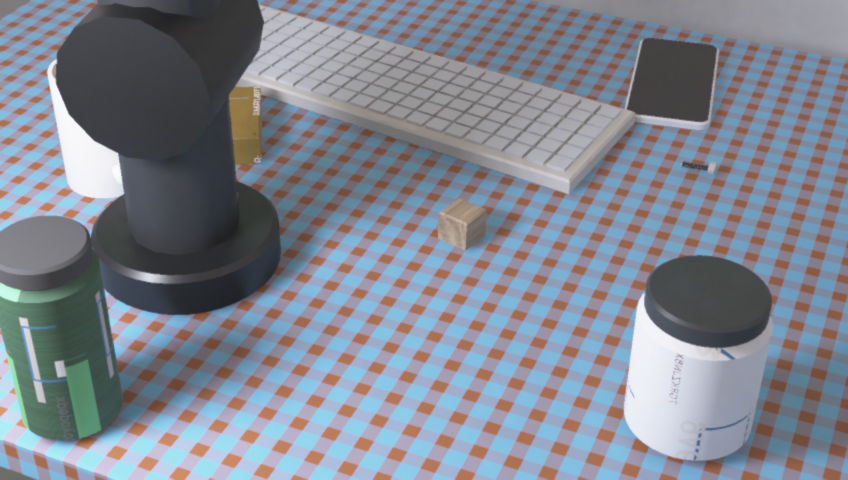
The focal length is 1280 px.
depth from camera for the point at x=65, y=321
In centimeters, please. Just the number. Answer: 73.7
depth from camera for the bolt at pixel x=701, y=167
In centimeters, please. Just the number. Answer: 104.6
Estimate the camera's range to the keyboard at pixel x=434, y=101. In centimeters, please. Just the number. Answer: 110.9
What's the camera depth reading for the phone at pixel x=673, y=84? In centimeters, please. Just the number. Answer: 115.5
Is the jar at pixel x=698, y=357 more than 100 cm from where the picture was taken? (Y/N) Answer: N.
